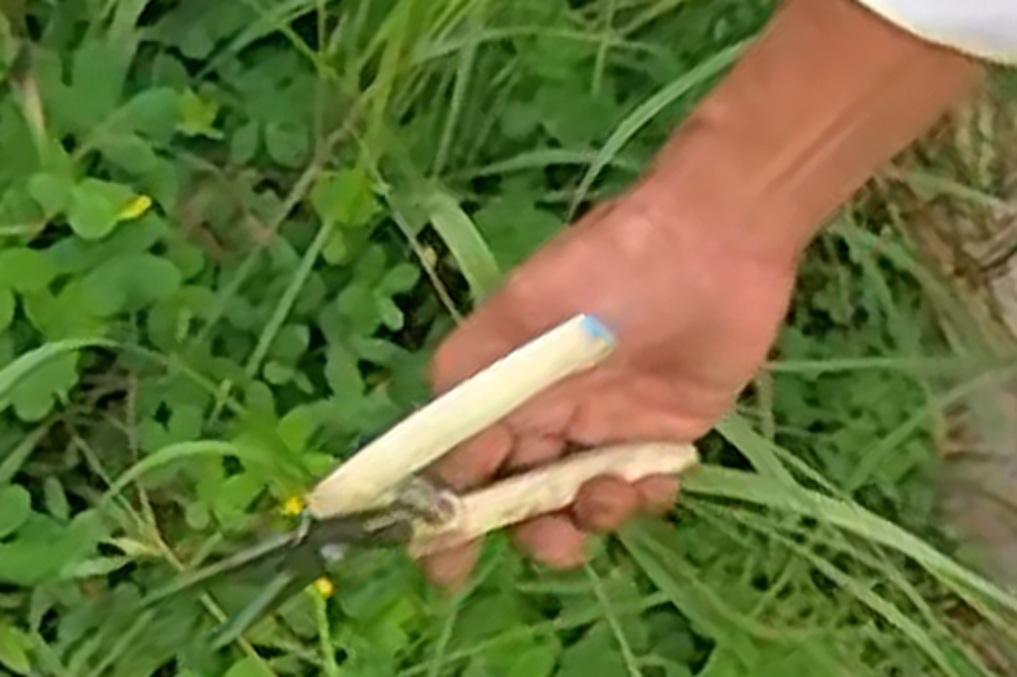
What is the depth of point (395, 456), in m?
0.487
